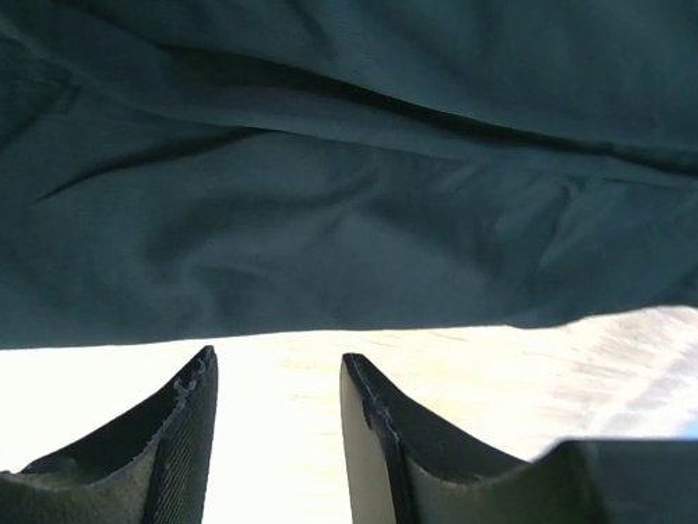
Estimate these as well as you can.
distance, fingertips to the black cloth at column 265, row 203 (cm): 5.6
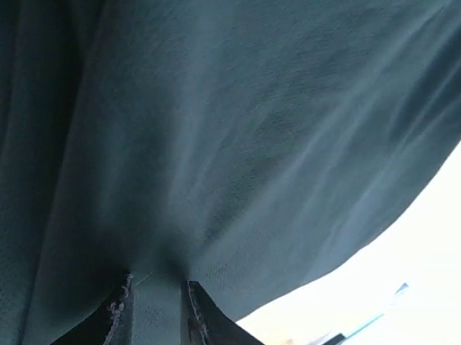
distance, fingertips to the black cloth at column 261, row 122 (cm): 6.2
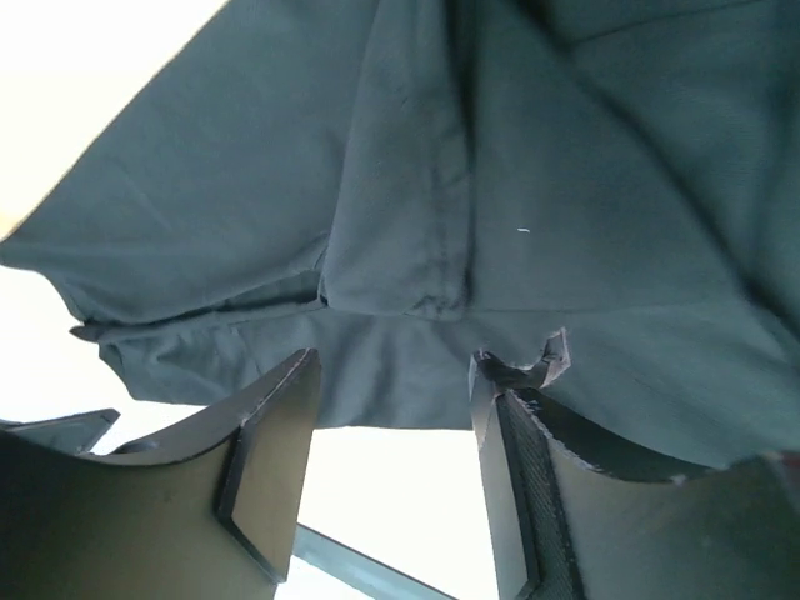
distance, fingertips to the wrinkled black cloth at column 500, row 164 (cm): 7.4
